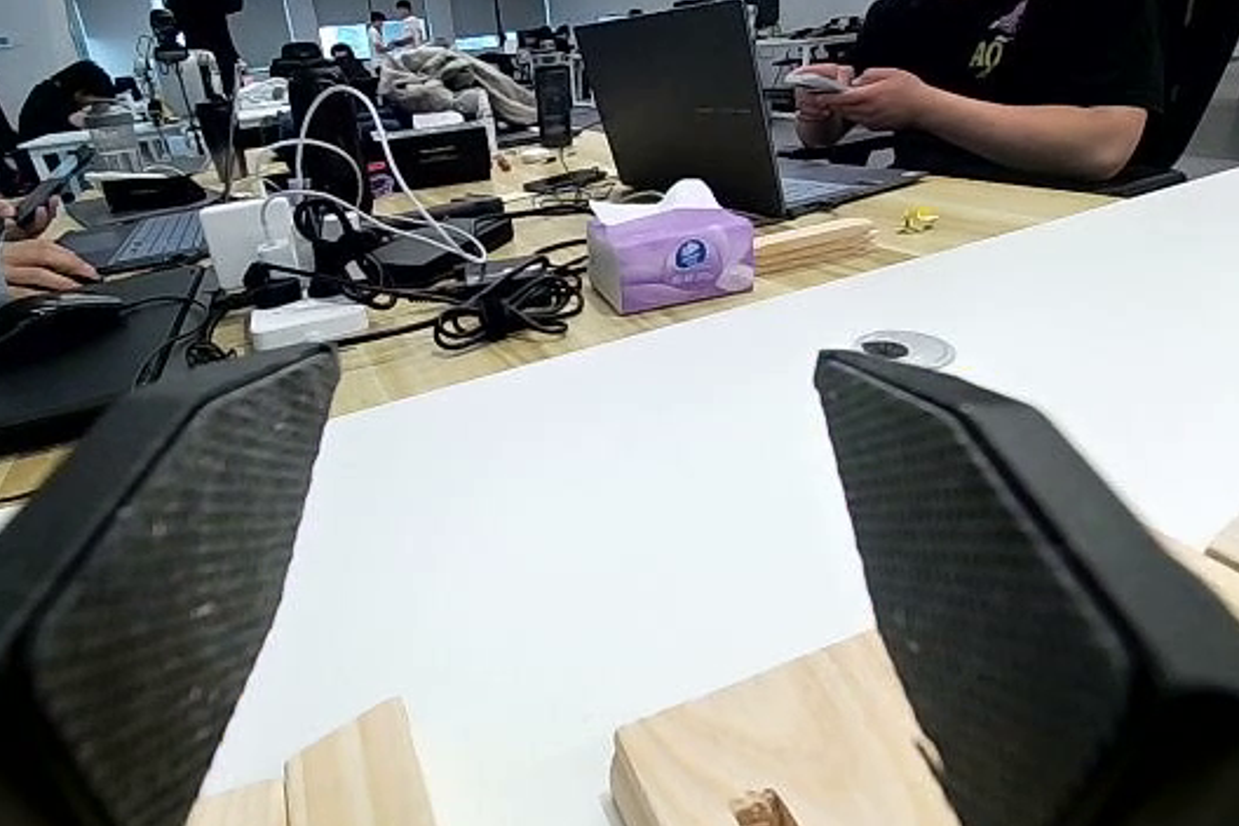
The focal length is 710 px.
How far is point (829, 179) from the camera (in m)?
0.965
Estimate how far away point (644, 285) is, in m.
0.573
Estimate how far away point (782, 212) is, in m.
0.809
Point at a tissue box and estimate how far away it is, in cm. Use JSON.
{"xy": [684, 256], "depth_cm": 57.7}
